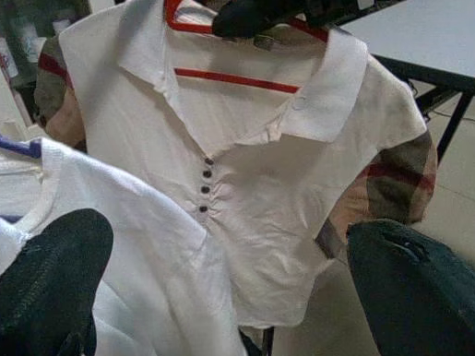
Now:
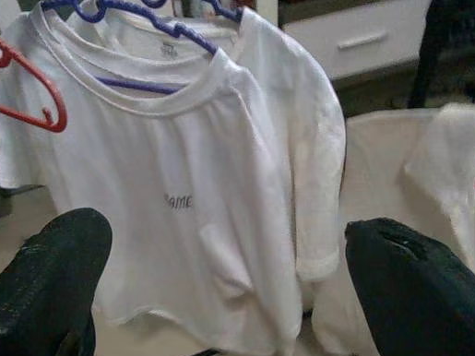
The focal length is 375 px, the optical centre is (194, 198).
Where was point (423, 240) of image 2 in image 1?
on the gripper
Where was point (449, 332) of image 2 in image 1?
on the gripper
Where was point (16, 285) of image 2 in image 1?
on the gripper
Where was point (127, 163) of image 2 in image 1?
out of view
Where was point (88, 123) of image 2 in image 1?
out of view
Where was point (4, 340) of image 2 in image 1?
on the gripper
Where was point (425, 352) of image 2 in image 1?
on the gripper
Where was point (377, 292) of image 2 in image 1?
on the gripper
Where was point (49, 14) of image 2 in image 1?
out of view
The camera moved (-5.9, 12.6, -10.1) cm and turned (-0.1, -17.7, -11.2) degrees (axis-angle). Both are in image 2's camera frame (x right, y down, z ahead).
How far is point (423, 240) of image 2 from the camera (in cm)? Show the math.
Same point in image 1: it moves with the camera, so can't triangulate
Depth by eye ≈ 7.8 cm
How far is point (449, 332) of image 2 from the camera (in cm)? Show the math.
Same point in image 1: it moves with the camera, so can't triangulate
Depth by eye ≈ 6.4 cm
